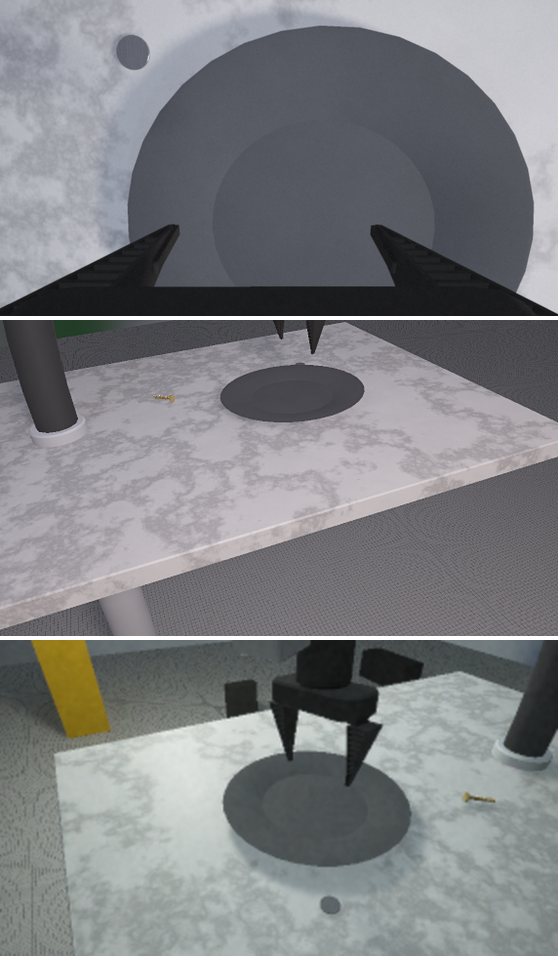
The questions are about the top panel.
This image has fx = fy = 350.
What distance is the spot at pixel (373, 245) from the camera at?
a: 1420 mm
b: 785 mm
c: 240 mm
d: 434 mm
c
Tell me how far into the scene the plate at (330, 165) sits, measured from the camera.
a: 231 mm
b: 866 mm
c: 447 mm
a
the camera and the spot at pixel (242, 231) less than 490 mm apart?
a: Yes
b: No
a
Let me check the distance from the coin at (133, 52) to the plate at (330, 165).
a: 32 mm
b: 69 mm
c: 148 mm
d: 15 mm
c
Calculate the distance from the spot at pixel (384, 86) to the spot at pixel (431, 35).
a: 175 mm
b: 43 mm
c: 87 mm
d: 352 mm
b
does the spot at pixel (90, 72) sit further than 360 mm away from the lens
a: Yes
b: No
b
